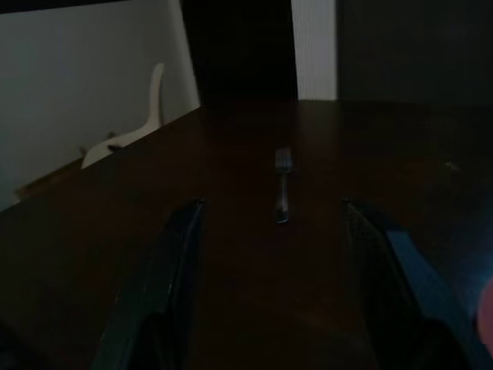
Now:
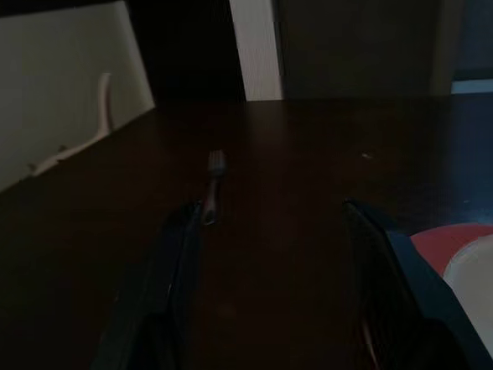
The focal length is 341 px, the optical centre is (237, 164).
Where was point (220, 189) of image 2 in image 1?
[290, 187]
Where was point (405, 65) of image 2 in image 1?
[476, 71]
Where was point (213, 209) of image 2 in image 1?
[284, 207]
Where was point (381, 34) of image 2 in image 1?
[452, 38]
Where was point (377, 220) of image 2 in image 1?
on the gripper
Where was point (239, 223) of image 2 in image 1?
[316, 224]
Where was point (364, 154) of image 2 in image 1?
[444, 163]
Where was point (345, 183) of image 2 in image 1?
[427, 192]
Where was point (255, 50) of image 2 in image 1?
[312, 49]
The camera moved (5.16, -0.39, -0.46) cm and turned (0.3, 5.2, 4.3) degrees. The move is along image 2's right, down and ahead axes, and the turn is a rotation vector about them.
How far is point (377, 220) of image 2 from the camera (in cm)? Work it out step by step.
In image 1: it moves with the camera, so can't triangulate
Depth ≈ 8.8 cm
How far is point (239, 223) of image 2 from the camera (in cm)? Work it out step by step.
In image 1: (316, 224)
Lens distortion: small
Corrected for the turn = (316, 224) rotated by (-0.3, -5.2, -4.3) degrees = (288, 220)
Disparity in x = 288 − 239 = 49 px
Pixels from centre = 288 − 237 = 51 px
Depth = (focal length × move right − pixels from centre × move ahead) ÷ disparity = (341 × 5.16 − 51 × (-0.46)) ÷ 49 = (1759.56 − (-23.46)) ÷ 49 = 1783.02 ÷ 49 = 36.4 cm
